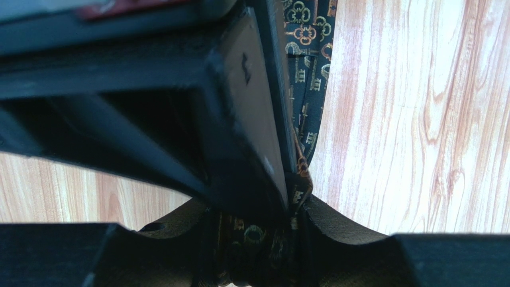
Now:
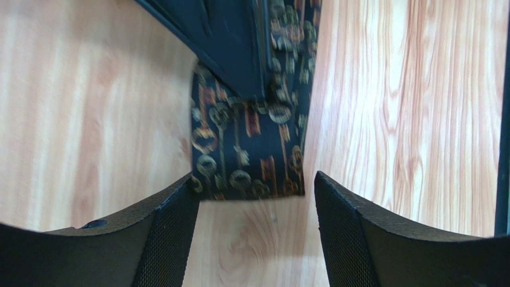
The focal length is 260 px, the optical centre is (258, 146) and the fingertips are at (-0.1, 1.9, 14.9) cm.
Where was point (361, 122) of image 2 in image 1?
[397, 133]
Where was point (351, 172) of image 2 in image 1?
[382, 188]
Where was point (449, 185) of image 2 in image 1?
[494, 198]
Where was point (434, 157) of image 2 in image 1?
[480, 167]
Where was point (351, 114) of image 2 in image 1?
[385, 125]
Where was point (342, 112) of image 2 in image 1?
[374, 123]
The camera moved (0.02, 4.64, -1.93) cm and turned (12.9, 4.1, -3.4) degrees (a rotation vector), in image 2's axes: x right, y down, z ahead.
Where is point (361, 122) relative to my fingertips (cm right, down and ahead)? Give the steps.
In image 1: (397, 133)
Lens distortion: small
With the camera's turn undone = (397, 133) rotated by (-12.9, -4.1, 3.4) degrees = (375, 199)
Parallax in y = 199 - 122 = 77 px
Pixels from centre = 199 - 146 = 53 px
Depth = (focal length × move down - pixels from centre × move ahead) / parallax = (260 × 4.64 - 53 × (-1.93)) / 77 = (1206.4 - (-102.29)) / 77 = 1308.69 / 77 = 17.0 cm
Right of the camera = (x - centre x) × depth / focal length = (361 - 258) × 17.0 / 260 = 6.7 cm
Down from the camera = (y - centre y) × depth / focal length = (122 - 146) × 17.0 / 260 = -1.6 cm
Offset = (right, down, depth) - fingertips = (6.7, -1.6, 17.0) - (-0.1, 1.9, 14.9) = (6.8, -3.5, 2.1) cm
Between the fingers? no
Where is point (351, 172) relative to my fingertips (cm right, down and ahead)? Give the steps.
In image 1: (382, 188)
Lens distortion: small
With the camera's turn undone = (382, 188) rotated by (-12.9, -4.1, 3.4) degrees = (363, 256)
Parallax in y = 256 - 172 = 84 px
Pixels from centre = 256 - 146 = 110 px
Depth = (focal length × move down - pixels from centre × move ahead) / parallax = (260 × 4.64 - 110 × (-1.93)) / 84 = (1206.4 - (-212.3)) / 84 = 1418.7 / 84 = 16.9 cm
Right of the camera = (x - centre x) × depth / focal length = (351 - 258) × 16.9 / 260 = 6.0 cm
Down from the camera = (y - centre y) × depth / focal length = (172 - 146) × 16.9 / 260 = 1.7 cm
Offset = (right, down, depth) - fingertips = (6.0, 1.7, 16.9) - (-0.1, 1.9, 14.9) = (6.1, -0.2, 2.0) cm
Between the fingers? no
